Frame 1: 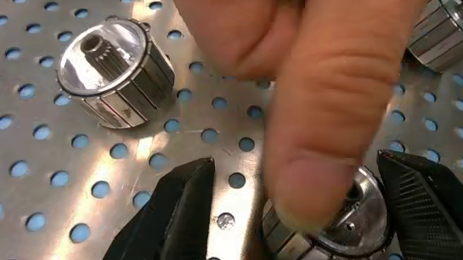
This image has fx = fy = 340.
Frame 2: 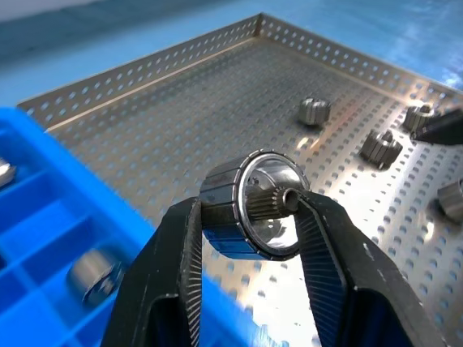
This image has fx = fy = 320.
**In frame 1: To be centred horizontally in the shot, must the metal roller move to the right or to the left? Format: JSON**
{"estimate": "right"}

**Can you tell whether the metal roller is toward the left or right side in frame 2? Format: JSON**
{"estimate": "right"}

